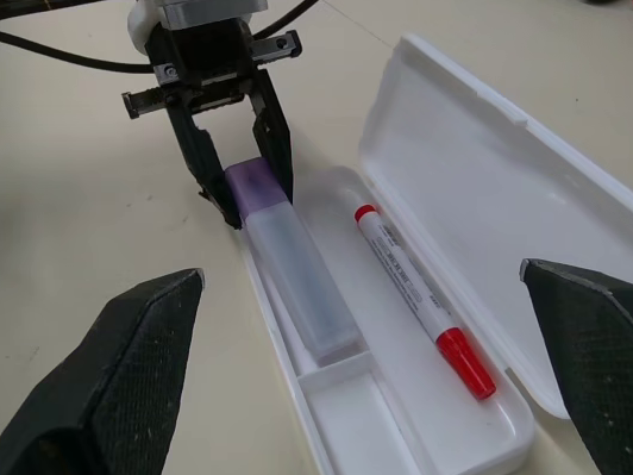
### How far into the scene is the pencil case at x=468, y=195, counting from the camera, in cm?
22.7

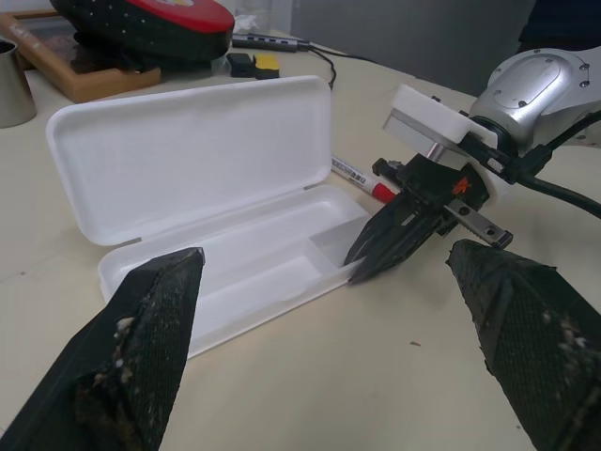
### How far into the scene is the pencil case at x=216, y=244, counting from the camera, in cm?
28.1

